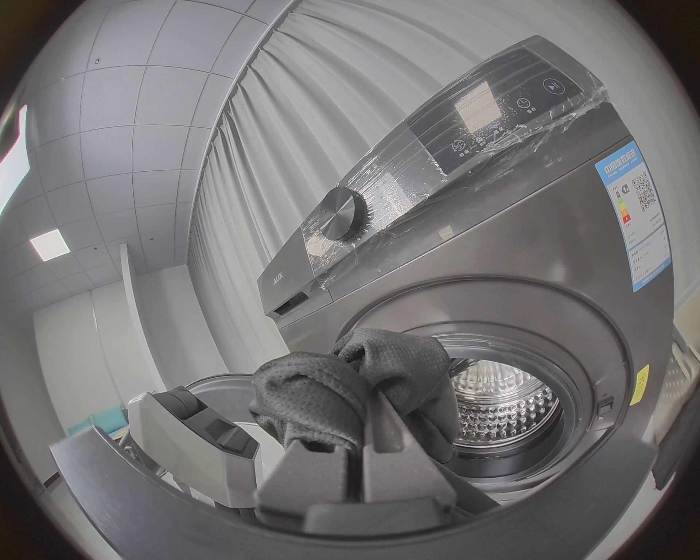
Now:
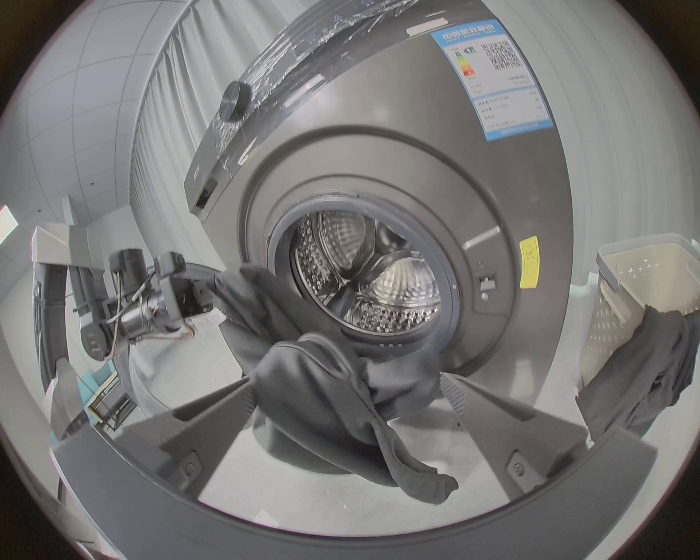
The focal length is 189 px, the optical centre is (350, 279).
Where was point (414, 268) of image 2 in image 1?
[501, 364]
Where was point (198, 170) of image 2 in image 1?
[280, 276]
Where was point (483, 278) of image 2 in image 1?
[604, 405]
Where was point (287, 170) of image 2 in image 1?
[414, 309]
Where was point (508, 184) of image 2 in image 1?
[639, 328]
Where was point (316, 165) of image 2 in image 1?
[458, 311]
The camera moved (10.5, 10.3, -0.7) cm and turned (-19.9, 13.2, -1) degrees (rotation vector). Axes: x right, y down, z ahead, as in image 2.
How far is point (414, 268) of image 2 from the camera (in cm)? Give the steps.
Match in image 1: (501, 364)
Lens distortion: too large to triangulate
Estimated depth ≈ 54.2 cm
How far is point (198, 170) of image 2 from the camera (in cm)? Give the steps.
Match in image 1: (280, 276)
Lens distortion: too large to triangulate
Estimated depth ≈ 27.5 cm
